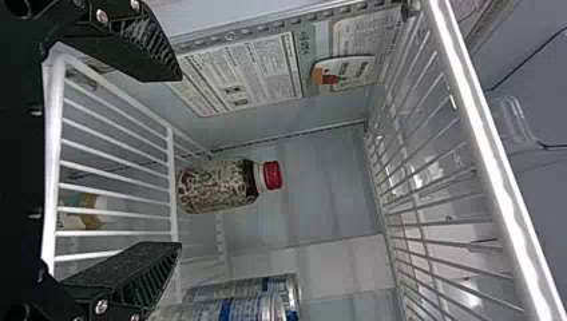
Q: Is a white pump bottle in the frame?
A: no
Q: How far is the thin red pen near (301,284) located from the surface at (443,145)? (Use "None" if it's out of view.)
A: None
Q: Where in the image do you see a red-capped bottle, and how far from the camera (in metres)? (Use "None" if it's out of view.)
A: (218,186), 0.354 m
